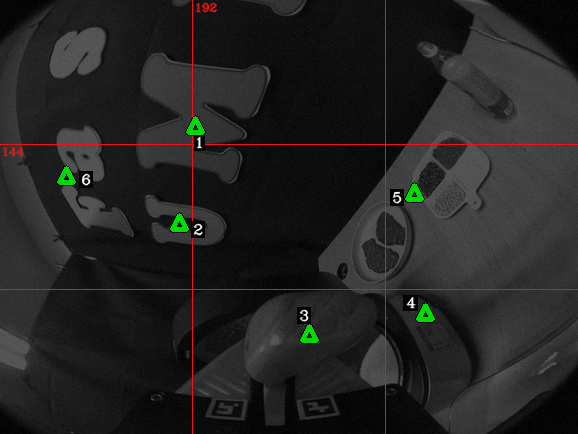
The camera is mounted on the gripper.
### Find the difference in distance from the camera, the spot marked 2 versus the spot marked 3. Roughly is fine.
Estimated 26 in.

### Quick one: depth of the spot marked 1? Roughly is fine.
It's 20 in away.

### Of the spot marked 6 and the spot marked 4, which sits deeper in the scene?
The spot marked 6 is deeper.

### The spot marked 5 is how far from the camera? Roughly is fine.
Close to 19 in.

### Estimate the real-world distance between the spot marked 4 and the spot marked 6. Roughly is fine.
Straight line: 40 in.

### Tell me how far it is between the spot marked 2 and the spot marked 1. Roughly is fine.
Just about 16 in.

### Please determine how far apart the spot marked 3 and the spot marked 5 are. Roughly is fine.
Somewhere around 20 in.

